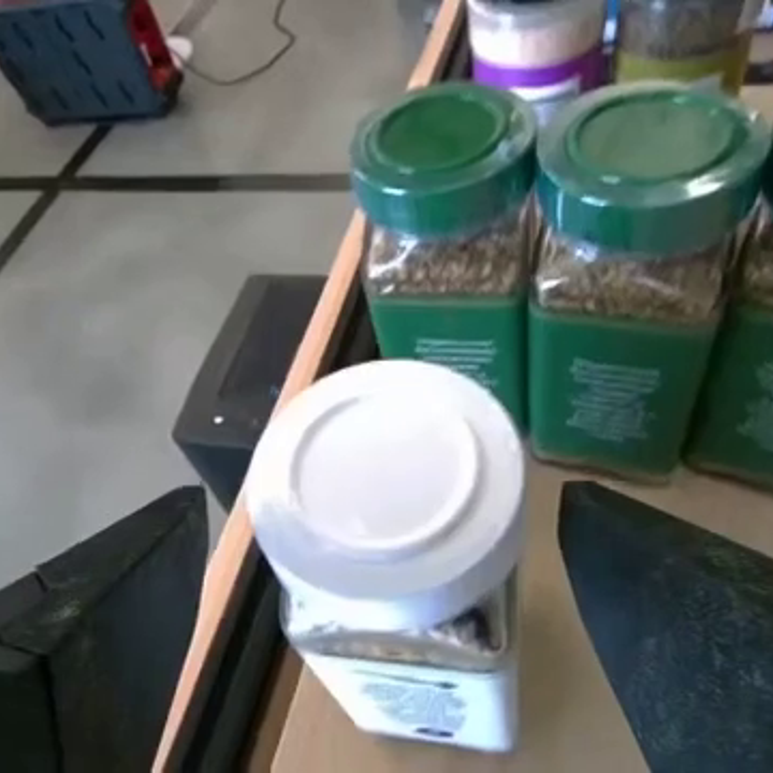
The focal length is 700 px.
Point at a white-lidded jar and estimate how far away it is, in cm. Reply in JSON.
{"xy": [389, 546], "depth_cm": 9.9}
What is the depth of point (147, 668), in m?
0.073
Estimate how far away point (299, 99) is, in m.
2.041
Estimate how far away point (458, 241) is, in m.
0.162
